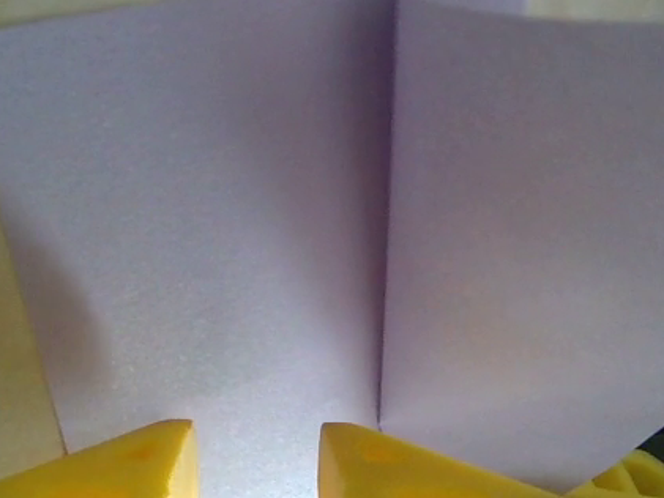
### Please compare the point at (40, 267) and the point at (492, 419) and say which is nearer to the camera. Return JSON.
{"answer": "point at (40, 267)"}

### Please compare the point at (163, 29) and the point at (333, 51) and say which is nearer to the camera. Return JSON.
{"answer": "point at (163, 29)"}

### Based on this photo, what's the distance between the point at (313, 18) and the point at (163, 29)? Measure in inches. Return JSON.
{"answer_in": 0.9}

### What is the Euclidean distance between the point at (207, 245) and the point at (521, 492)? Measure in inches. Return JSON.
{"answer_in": 1.9}

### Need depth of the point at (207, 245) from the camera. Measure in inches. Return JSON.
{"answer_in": 3.4}

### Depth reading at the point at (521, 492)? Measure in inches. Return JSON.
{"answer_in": 2.9}

